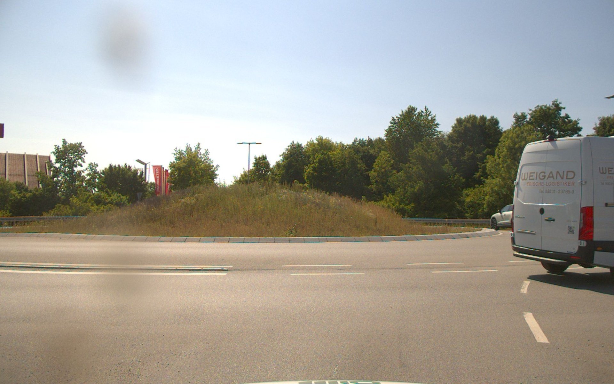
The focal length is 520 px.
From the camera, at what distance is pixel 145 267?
36.3 feet

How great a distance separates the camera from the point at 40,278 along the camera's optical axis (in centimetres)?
944

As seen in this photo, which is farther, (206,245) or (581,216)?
(206,245)

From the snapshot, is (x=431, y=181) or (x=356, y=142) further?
(x=356, y=142)

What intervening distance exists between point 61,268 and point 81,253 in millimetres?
3477

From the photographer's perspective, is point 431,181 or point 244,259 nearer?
point 244,259

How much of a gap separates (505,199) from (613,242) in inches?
82.1

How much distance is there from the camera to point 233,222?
23880mm

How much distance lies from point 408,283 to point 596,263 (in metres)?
3.35

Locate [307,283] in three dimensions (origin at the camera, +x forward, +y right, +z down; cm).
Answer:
(897, -8, 156)

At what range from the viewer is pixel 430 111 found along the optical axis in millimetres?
74715

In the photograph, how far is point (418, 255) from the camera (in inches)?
539

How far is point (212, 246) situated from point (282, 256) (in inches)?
144

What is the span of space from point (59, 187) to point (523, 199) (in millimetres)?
59308

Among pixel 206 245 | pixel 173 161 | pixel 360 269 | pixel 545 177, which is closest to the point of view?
pixel 545 177

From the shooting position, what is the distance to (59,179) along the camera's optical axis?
58.5m

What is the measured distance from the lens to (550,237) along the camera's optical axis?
939 cm

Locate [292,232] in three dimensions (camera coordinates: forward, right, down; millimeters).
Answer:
(20783, -773, 1671)

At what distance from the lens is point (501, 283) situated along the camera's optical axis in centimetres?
916

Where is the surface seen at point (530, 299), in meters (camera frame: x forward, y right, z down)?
(7.76, 3.28, 1.58)

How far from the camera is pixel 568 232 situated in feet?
29.9

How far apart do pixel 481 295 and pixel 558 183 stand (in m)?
2.76

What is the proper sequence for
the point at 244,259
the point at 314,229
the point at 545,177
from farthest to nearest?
the point at 314,229
the point at 244,259
the point at 545,177
